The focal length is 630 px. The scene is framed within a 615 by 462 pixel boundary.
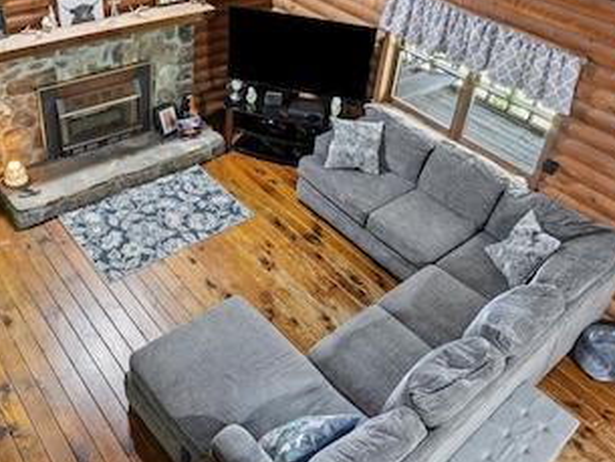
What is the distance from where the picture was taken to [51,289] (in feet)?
16.3

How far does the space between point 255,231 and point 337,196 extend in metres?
0.82

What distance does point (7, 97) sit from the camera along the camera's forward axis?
5384 millimetres

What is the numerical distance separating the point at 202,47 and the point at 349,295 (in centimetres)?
328

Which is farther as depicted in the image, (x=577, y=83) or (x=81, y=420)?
(x=577, y=83)

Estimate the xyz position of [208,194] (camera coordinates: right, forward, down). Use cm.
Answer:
(-98, 613, -37)

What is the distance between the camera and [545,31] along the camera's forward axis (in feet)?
16.1

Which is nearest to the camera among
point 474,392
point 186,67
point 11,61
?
point 474,392

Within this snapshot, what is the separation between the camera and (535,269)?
15.8 feet

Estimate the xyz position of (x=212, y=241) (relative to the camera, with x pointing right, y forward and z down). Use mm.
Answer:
(-859, 5617, 79)

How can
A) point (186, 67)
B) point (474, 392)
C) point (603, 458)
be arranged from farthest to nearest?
point (186, 67), point (603, 458), point (474, 392)

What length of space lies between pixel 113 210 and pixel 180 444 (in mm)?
2736

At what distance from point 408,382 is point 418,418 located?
0.68 feet

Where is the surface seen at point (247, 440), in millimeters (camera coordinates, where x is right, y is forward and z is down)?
(-320, 3316, 1058)

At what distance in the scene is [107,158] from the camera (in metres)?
6.13

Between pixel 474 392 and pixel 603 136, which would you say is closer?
pixel 474 392

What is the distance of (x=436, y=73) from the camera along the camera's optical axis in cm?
840

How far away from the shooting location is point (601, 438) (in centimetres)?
455

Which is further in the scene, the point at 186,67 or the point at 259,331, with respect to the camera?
the point at 186,67

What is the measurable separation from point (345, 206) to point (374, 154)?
23.5 inches

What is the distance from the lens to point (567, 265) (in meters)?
4.57

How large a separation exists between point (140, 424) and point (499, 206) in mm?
3258

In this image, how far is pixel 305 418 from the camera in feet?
11.2
